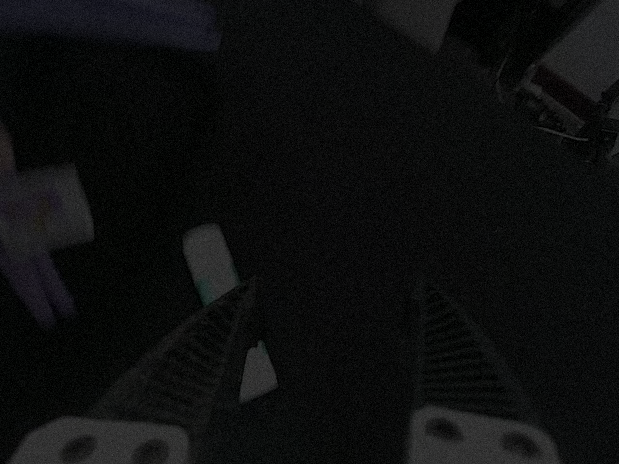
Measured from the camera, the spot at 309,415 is 8.5 inches away.
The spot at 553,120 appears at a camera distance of 58.1 inches.
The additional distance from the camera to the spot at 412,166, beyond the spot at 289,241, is 1.7 inches.
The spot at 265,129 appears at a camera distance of 11.0 inches.
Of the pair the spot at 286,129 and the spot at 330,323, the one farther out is the spot at 286,129.
